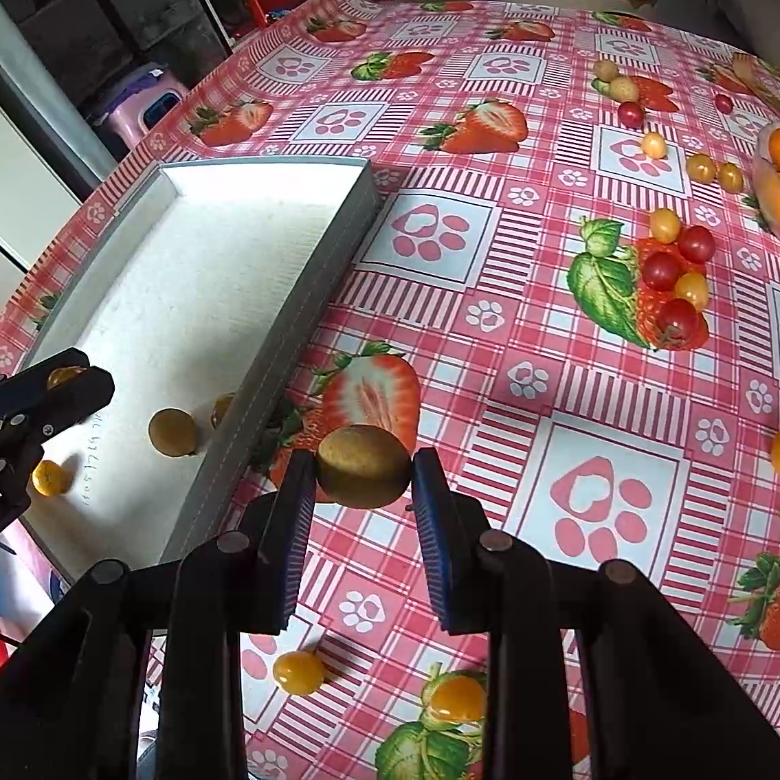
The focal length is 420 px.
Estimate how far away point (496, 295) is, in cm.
20.9
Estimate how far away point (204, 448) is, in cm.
20.8
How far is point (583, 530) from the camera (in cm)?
14.5
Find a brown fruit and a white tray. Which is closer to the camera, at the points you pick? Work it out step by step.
Brown fruit: pixel (362, 462), depth: about 11.1 cm
White tray: pixel (201, 294), depth: about 26.3 cm
Depths: 11.1 < 26.3
Closer: brown fruit
